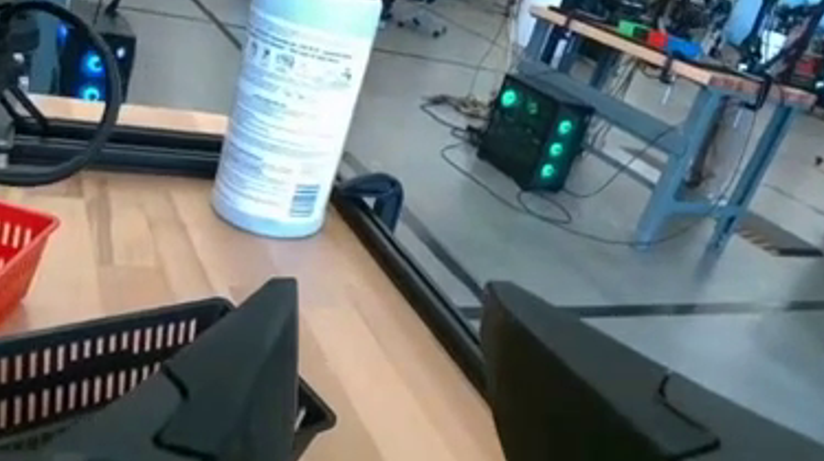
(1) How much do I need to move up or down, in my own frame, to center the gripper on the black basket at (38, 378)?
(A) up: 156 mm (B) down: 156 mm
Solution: (B) down: 156 mm
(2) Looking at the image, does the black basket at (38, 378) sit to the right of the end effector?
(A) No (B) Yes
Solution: (A) No
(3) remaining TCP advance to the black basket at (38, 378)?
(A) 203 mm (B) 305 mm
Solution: (A) 203 mm
